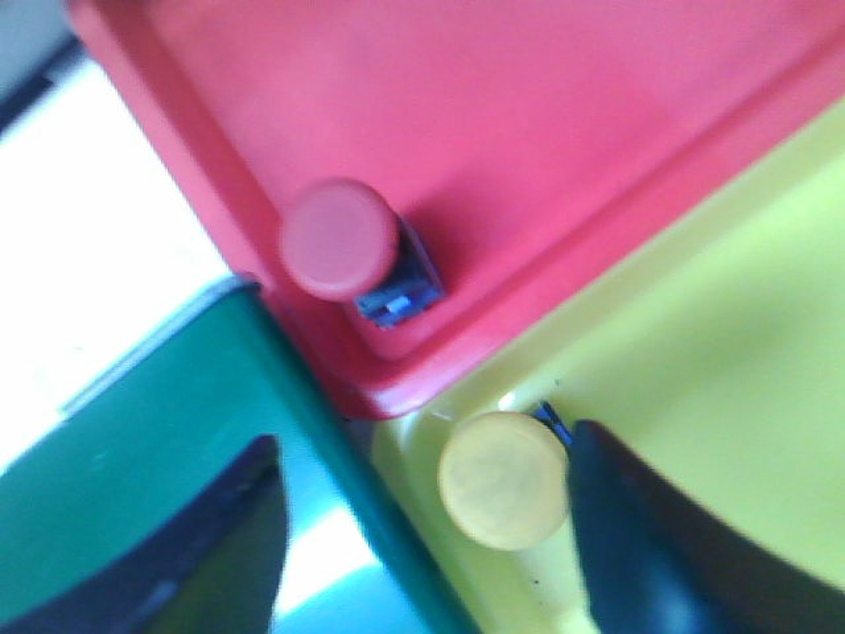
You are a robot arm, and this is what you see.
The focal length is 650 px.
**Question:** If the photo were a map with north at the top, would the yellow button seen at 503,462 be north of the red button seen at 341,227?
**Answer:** no

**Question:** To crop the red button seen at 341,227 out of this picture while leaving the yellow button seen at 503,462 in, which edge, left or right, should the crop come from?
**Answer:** left

